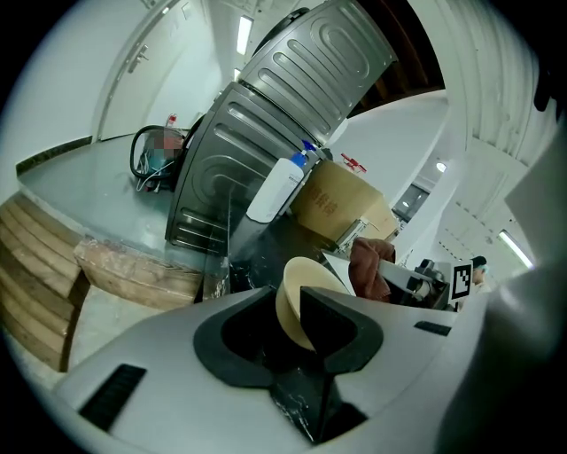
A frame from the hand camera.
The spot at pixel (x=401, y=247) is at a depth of 139.2 cm.
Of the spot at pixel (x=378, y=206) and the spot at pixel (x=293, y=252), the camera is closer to the spot at pixel (x=293, y=252).
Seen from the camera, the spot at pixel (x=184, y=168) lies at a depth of 45.2 cm.
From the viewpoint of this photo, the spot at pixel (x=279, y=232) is 31.9 cm away.
